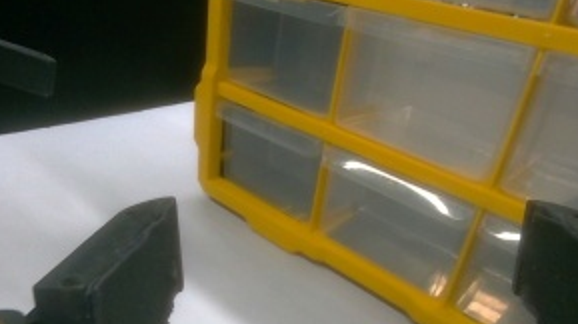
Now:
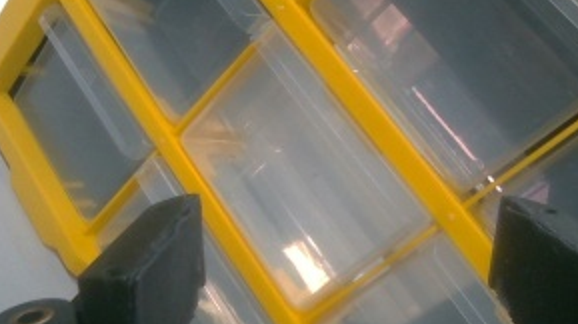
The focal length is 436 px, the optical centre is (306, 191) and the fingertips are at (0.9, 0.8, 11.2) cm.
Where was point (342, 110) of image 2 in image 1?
[429, 26]
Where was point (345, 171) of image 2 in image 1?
[455, 63]
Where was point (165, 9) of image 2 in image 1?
[278, 60]
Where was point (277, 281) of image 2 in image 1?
[460, 173]
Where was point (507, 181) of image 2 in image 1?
out of view
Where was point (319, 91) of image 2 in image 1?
[403, 24]
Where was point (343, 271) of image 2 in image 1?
[499, 132]
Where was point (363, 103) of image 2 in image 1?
[439, 10]
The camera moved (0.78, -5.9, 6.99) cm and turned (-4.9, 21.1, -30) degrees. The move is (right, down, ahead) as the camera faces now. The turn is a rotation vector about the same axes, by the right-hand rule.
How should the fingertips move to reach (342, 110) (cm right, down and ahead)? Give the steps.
Same point in image 1: (429, 26)
Lens distortion: small
With the camera's turn undone = (429, 26) rotated by (4.9, -21.1, 30) degrees = (346, 37)
Parallax in y = 37 - 110 = -73 px
Pixels from centre = 37 - 191 = -154 px
Depth = (focal length × move down - pixels from centre × move ahead) / parallax = (436 × (-5.9) - (-154) × 6.99) / (-73) = (-2572.4 - (-1076.46)) / (-73) = -1495.94 / (-73) = 20.5 cm
Right of the camera = (x - centre x) × depth / focal length = (342 - 306) × 20.5 / 436 = 1.7 cm
Down from the camera = (y - centre y) × depth / focal length = (110 - 191) × 20.5 / 436 = -3.8 cm
Offset = (right, down, depth) - fingertips = (1.7, -3.8, 20.5) - (0.9, 0.8, 11.2) = (0.8, -4.6, 9.3) cm
Would closing now pinch that exact spot? no
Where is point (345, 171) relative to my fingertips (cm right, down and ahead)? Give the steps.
Same point in image 1: (455, 63)
Lens distortion: small
With the camera's turn undone = (455, 63) rotated by (4.9, -21.1, 30) degrees = (347, 82)
Parallax in y = 82 - 171 = -89 px
Pixels from centre = 82 - 191 = -109 px
Depth = (focal length × move down - pixels from centre × move ahead) / parallax = (436 × (-5.9) - (-109) × 6.99) / (-89) = (-2572.4 - (-761.91)) / (-89) = -1810.49 / (-89) = 20.3 cm
Right of the camera = (x - centre x) × depth / focal length = (345 - 306) × 20.3 / 436 = 1.8 cm
Down from the camera = (y - centre y) × depth / focal length = (171 - 191) × 20.3 / 436 = -0.9 cm
Offset = (right, down, depth) - fingertips = (1.8, -0.9, 20.3) - (0.9, 0.8, 11.2) = (0.9, -1.7, 9.1) cm
Would closing now pinch that exact spot? no
